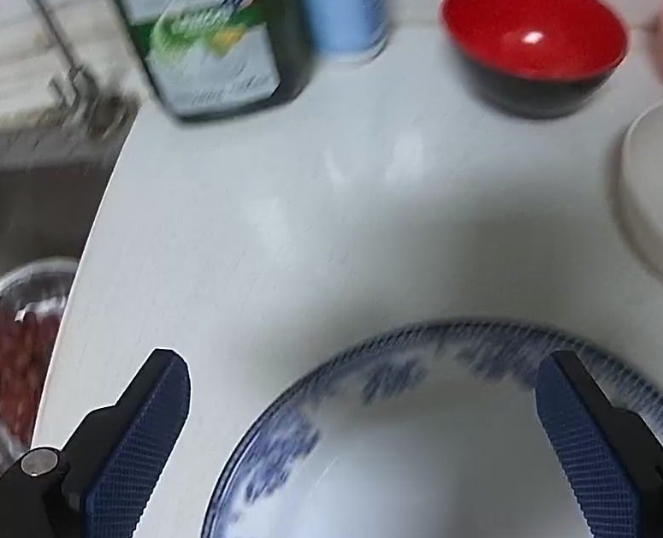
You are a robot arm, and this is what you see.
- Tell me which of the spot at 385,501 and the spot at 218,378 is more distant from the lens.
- the spot at 218,378
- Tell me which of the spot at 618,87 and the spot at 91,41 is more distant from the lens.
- the spot at 91,41
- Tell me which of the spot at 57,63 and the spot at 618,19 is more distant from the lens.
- the spot at 57,63
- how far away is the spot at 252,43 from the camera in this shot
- 0.292 m
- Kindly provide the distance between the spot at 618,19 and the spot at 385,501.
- 0.302 m
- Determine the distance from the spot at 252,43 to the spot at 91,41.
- 0.211 m
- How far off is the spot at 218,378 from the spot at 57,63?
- 0.351 m
